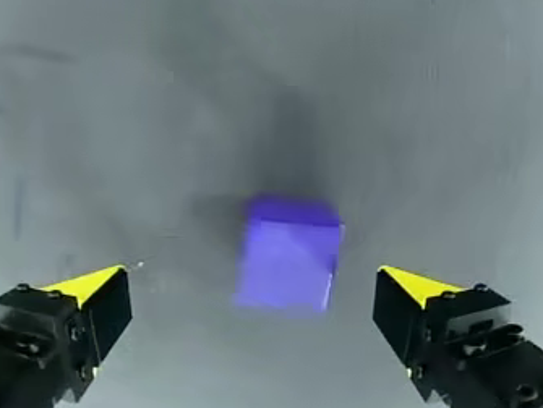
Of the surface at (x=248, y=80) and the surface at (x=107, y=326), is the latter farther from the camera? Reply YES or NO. NO.
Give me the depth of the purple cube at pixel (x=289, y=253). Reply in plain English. Along the camera's viewing axis, the purple cube at pixel (x=289, y=253) is 0.106 m out.
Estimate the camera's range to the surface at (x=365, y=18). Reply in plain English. The z-distance from the camera to the surface at (x=365, y=18) is 0.115 m.
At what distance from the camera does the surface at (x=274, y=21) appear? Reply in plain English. Looking through the camera, the surface at (x=274, y=21) is about 0.116 m away.
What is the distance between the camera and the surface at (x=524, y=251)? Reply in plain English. The z-distance from the camera to the surface at (x=524, y=251) is 0.141 m.
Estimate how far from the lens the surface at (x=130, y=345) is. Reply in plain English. The surface at (x=130, y=345) appears at a camera distance of 0.156 m.
